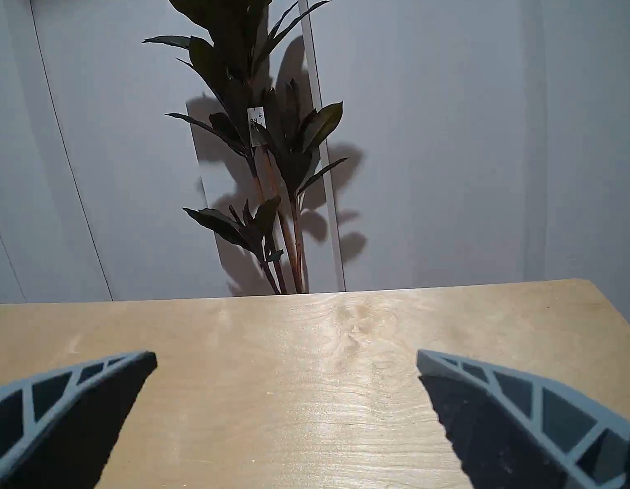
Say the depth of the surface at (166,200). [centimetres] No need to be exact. Roughly 185 cm.
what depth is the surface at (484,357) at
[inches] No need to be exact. Roughly 17 in.
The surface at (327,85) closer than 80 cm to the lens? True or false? False.
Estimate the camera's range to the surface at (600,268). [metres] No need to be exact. Its depth is about 1.48 m.
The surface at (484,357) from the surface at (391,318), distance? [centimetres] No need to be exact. Roughly 13 cm.
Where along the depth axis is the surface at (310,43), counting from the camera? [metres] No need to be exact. The camera is 1.47 m from the surface at (310,43).
